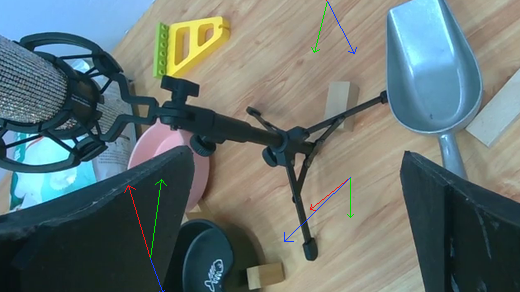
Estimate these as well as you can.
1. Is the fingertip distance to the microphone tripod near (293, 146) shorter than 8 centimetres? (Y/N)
N
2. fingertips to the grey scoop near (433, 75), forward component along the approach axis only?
16.5 centimetres
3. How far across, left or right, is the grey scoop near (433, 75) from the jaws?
12.5 centimetres to the right
